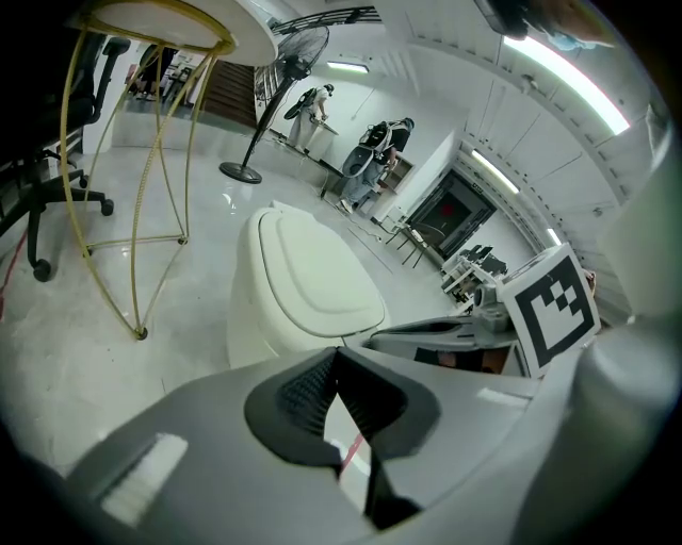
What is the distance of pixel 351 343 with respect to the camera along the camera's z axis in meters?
0.161

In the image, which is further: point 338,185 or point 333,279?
point 338,185

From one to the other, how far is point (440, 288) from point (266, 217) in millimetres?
3271

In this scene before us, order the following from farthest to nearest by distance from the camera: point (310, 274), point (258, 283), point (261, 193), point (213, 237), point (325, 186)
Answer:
point (325, 186) > point (261, 193) > point (213, 237) > point (310, 274) > point (258, 283)

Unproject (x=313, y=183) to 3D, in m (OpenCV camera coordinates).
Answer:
(-0.393, -1.461, 2.520)

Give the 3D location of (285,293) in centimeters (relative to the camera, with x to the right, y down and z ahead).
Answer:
(-5.2, 2.4, 15.5)

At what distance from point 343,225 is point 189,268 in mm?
1595

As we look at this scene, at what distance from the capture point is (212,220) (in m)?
0.691

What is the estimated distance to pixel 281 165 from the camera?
6.162 feet

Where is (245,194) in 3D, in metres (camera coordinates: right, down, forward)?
(-0.696, -0.574, 1.062)

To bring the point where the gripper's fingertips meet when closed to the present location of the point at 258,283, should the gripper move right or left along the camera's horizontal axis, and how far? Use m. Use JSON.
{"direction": "left", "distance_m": 0.088}

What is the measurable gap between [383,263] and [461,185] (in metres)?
4.575

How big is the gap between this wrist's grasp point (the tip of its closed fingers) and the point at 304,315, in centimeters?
5.7

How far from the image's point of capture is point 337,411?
44.5 centimetres

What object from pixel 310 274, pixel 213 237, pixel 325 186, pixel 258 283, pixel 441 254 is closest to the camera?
pixel 258 283

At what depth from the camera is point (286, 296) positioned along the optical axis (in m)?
0.152

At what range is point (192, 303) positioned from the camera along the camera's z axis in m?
0.407

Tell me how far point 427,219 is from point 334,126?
12.308 feet

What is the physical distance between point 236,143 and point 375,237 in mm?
2106

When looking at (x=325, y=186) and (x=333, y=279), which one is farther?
(x=325, y=186)

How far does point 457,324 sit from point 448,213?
5508 millimetres

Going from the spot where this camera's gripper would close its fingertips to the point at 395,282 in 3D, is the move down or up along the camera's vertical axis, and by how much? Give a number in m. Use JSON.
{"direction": "down", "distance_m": 0.080}

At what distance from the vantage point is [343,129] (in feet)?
9.526

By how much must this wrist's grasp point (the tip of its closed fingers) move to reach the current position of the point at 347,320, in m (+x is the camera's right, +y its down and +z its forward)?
(0.004, 0.006, 0.069)

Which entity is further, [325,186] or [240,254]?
[325,186]

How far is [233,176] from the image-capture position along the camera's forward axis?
110.1cm

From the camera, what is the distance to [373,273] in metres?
1.396
